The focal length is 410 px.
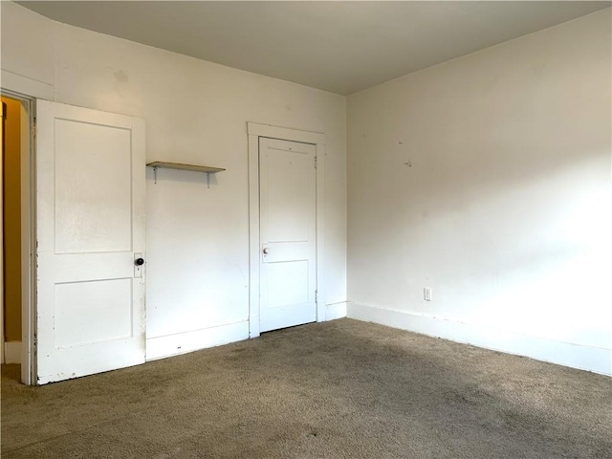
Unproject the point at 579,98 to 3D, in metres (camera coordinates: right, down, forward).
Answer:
(2.11, -1.01, 3.15)

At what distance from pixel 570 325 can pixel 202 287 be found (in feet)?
10.2

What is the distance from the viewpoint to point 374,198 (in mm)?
4711

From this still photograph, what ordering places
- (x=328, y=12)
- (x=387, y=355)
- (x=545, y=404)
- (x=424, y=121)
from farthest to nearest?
(x=424, y=121), (x=387, y=355), (x=328, y=12), (x=545, y=404)

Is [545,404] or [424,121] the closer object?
[545,404]

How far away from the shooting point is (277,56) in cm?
380

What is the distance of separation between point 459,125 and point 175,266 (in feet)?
9.71

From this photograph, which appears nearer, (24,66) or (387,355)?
(24,66)

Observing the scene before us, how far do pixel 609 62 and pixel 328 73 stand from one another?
238cm

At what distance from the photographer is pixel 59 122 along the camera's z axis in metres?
2.98

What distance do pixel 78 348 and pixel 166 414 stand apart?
107 centimetres

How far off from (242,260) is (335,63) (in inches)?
84.4

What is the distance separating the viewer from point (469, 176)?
151 inches

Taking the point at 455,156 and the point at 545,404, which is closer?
the point at 545,404

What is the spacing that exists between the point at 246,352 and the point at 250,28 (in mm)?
2732

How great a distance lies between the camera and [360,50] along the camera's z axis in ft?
12.0

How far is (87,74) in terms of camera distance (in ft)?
10.6

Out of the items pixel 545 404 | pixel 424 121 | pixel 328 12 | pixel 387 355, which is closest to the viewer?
pixel 545 404

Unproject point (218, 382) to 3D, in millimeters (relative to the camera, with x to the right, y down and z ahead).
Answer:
(-635, 1107, 2965)

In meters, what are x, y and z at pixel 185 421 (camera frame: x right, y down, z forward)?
(-0.69, 1.11, 2.36)

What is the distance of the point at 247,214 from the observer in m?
4.16

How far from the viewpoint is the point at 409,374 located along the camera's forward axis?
3076mm

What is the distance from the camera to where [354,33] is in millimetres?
3338
